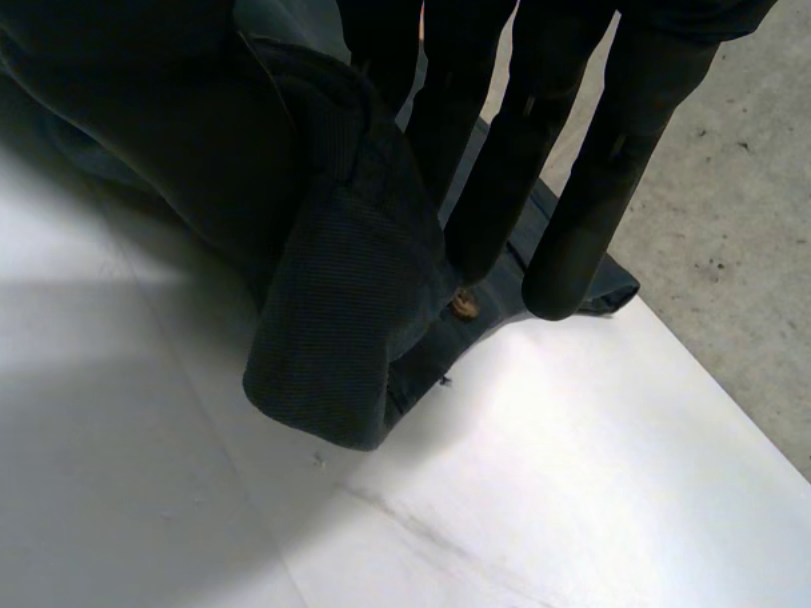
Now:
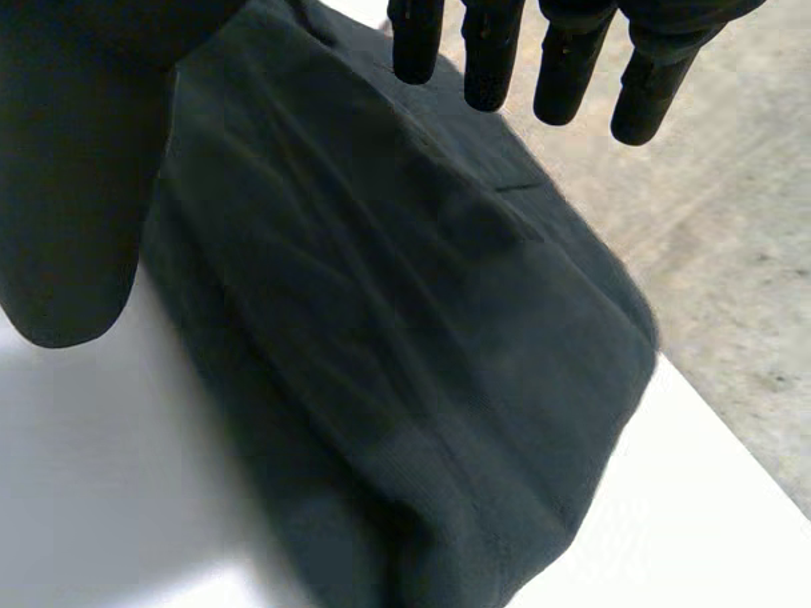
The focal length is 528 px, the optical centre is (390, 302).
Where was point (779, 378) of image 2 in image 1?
[720, 265]
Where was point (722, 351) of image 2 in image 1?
[659, 242]
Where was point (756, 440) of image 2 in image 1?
[697, 336]
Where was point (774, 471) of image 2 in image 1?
[714, 367]
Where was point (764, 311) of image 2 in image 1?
[704, 193]
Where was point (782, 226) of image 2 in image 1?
[722, 93]
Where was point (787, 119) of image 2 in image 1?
out of view
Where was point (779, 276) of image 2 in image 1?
[720, 152]
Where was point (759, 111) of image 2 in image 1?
out of view
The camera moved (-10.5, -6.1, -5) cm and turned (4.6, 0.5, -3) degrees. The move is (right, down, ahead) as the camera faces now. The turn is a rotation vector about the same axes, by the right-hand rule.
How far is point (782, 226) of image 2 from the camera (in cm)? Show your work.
In image 1: (722, 93)
Lens distortion: small
Corrected for the turn = (722, 93) rotated by (-4.6, -0.5, 3) degrees = (716, 158)
Shift in y = 158 - 226 = -68 px
Pixels from centre = 158 - 302 = -144 px
Depth = (focal length * move down - pixels from centre * move ahead) / shift = (528 * (-6.1) - (-144) * (-5)) / (-68) = (-3220.8 - 720) / (-68) = -3940.8 / (-68) = 58.0 cm
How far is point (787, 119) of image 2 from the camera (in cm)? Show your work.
In image 1: out of view, so can't triangulate
Estimated depth ~ 57.9 cm
